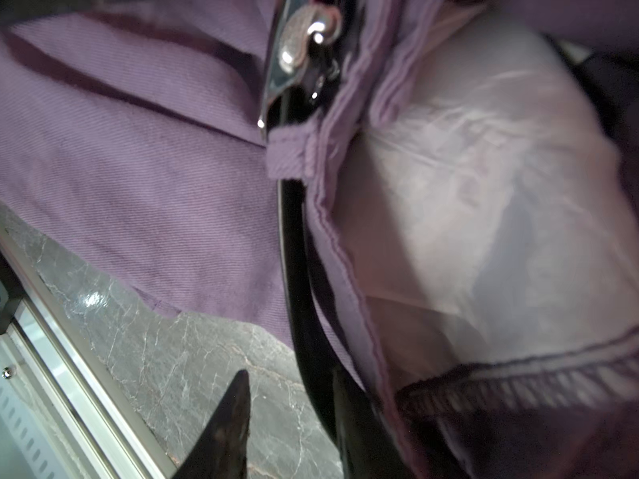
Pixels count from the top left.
- How far from the spot at pixel column 179, row 145 is the spot at pixel column 161, row 94? (Unit: cm) Use a full sentence.
- The spot at pixel column 179, row 145 lies at a distance from the spot at pixel column 161, row 94 of about 2.1cm.
- How far from the spot at pixel column 86, row 449 is the spot at pixel column 198, row 174? (Unit: cm) Use a full sentence.
- The spot at pixel column 86, row 449 lies at a distance from the spot at pixel column 198, row 174 of about 25.1cm.
- How far from the spot at pixel column 327, row 77 is the spot at pixel column 435, row 123? (Unit: cm) Use a full sentence.
- The spot at pixel column 327, row 77 lies at a distance from the spot at pixel column 435, row 123 of about 3.1cm.
- is the camera less than 7cm away from the spot at pixel column 198, row 174
True or false?
- false
- Which object has the greater depth, the spot at pixel column 86, row 449 or the spot at pixel column 179, row 145? Use a full sentence.
- Between the spot at pixel column 86, row 449 and the spot at pixel column 179, row 145, the one lying at greater depth is the spot at pixel column 86, row 449.
- Between the spot at pixel column 161, row 94 and the spot at pixel column 327, row 77, which is nearer the lens? Use a full sentence.
- In this photo, of the spot at pixel column 327, row 77 and the spot at pixel column 161, row 94, the one closer to the camera is the spot at pixel column 327, row 77.
- Can you tell how far the spot at pixel column 435, row 123 is from the camera? (Unit: cm) Use a full sentence.
- Along the camera's viewing axis, the spot at pixel column 435, row 123 is 7.4cm out.
- does the spot at pixel column 157, row 446 exceed 10cm in distance from the camera
True or false?
- true
